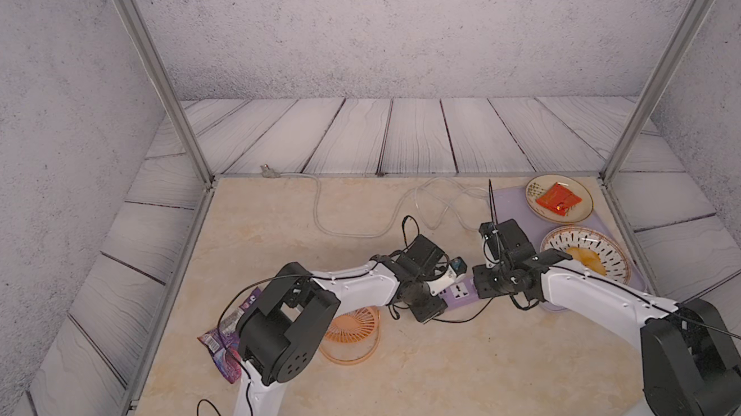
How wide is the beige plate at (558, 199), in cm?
18.0
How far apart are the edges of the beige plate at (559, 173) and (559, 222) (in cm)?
15.7
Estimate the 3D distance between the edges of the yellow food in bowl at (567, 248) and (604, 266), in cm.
9.4
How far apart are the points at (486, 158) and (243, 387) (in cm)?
89.9
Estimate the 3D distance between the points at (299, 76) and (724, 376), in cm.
95.3
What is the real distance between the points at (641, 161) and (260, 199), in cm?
104.3
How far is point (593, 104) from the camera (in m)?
1.09
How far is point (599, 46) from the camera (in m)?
0.97
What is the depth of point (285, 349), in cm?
51.7
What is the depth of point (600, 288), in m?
0.56
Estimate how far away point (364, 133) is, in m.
1.16
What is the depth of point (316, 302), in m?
0.53
